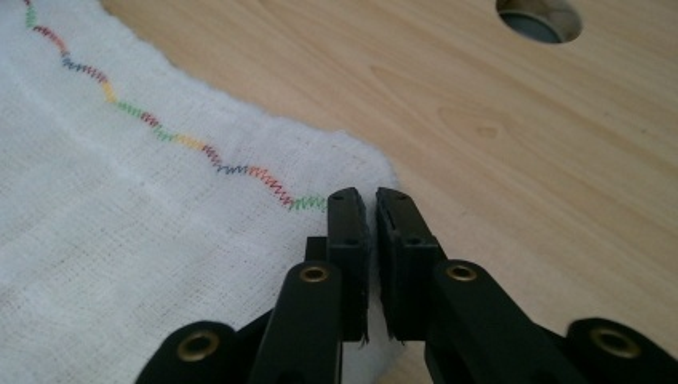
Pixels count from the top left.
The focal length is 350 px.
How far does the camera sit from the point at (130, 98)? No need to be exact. around 6 in
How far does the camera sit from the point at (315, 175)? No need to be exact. around 5 in
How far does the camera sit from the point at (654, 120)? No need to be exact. around 7 in
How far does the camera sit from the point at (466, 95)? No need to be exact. around 7 in
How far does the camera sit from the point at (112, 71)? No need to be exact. around 6 in
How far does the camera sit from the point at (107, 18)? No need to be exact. around 7 in
